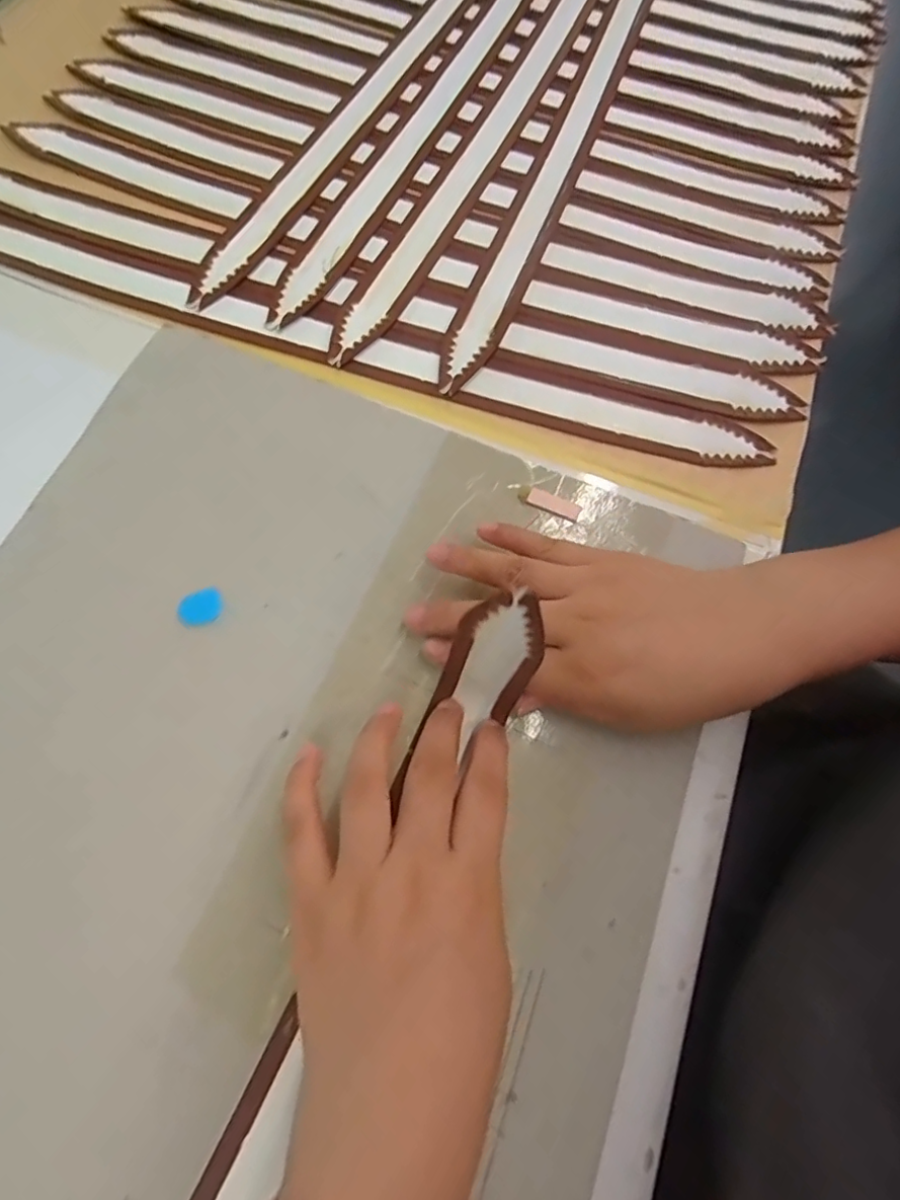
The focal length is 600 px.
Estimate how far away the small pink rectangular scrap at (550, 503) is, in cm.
33.1
